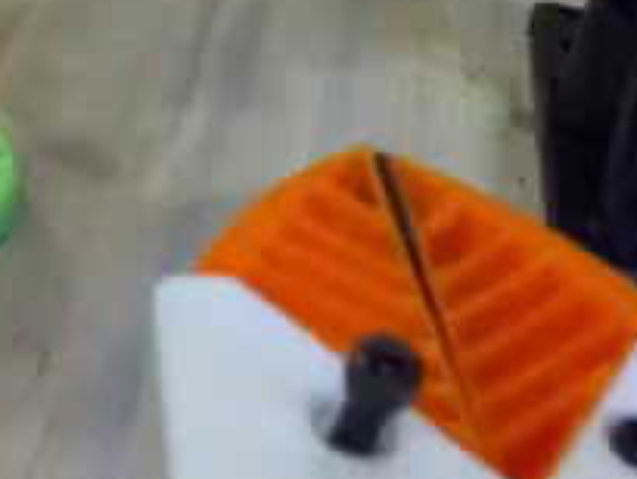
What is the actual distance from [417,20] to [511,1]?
64 millimetres

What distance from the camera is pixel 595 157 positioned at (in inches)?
19.44

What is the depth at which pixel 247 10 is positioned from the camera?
1.871 feet

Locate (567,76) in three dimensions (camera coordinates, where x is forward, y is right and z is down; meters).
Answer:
(0.513, 0.105, -0.071)

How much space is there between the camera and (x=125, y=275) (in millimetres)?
404

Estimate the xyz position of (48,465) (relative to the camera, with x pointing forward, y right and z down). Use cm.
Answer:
(33.4, -8.0, 6.7)

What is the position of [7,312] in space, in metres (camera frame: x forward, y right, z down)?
(0.377, -0.105, 0.026)

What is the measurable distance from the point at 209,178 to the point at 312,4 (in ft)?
0.552

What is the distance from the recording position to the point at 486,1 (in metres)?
0.624

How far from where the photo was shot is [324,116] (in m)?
0.509

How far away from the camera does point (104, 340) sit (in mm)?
377

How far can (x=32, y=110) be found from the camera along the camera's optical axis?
0.468 meters

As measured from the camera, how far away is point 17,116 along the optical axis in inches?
18.19

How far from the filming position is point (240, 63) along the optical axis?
1.738ft
